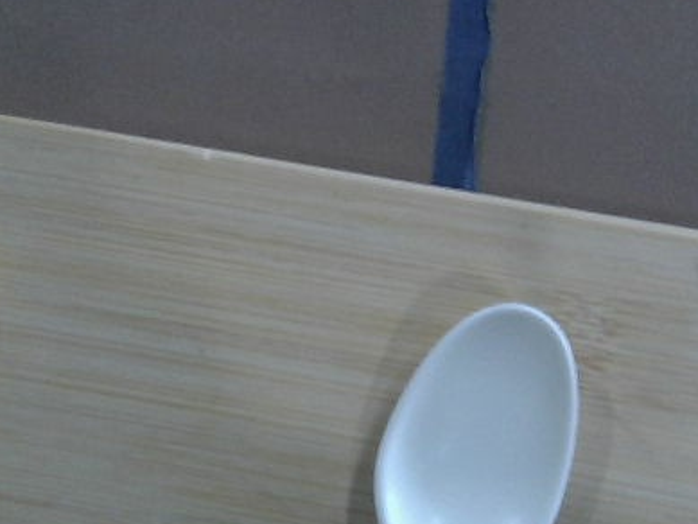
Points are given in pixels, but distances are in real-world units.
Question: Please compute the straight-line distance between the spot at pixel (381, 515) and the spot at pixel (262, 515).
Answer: 2.5 cm

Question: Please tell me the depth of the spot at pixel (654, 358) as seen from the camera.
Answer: 15.6 cm

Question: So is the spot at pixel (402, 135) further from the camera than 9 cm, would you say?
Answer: yes

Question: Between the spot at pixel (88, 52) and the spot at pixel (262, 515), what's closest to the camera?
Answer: the spot at pixel (262, 515)

